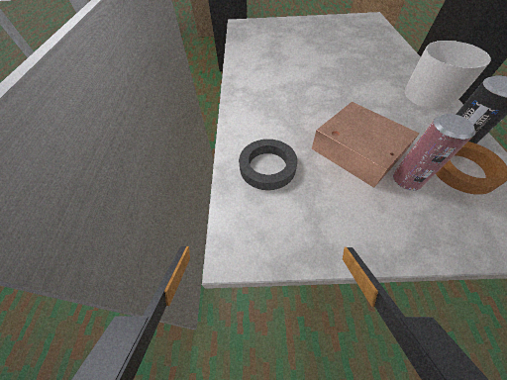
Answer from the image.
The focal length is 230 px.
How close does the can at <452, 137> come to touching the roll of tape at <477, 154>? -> Around 34 mm.
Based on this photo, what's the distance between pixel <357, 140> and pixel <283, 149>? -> Around 139 mm.
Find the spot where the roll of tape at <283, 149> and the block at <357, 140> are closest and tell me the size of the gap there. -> Around 50 mm.
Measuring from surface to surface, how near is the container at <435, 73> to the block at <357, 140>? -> Around 171 mm.
